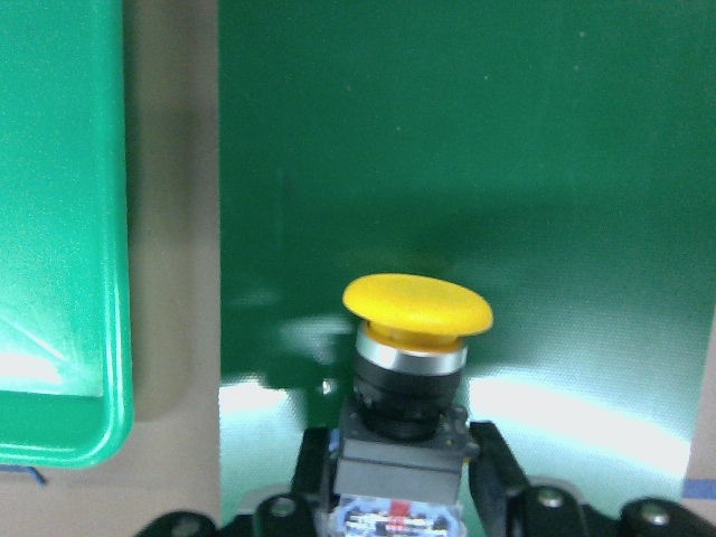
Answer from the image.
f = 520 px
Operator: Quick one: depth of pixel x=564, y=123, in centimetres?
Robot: 14.8 cm.
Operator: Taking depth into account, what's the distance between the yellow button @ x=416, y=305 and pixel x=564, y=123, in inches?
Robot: 2.7 in.
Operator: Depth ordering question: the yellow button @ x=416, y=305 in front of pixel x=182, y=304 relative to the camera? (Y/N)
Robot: Y.
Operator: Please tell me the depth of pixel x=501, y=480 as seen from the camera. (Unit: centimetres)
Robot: 12.1 cm.
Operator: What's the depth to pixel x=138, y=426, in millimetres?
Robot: 245 mm.
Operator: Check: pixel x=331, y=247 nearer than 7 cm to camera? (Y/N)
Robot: N.
